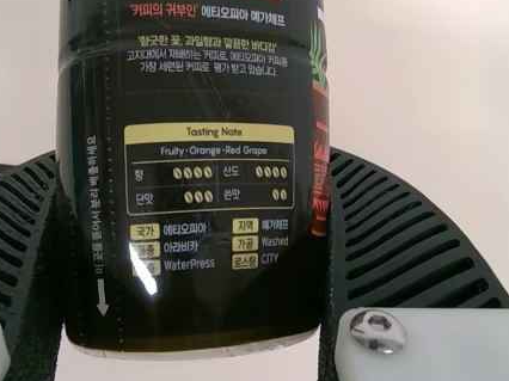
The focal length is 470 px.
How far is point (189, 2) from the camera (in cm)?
8.8
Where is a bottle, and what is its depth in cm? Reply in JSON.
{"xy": [196, 34], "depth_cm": 8.7}
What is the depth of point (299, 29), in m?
0.095
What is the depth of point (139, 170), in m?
0.085
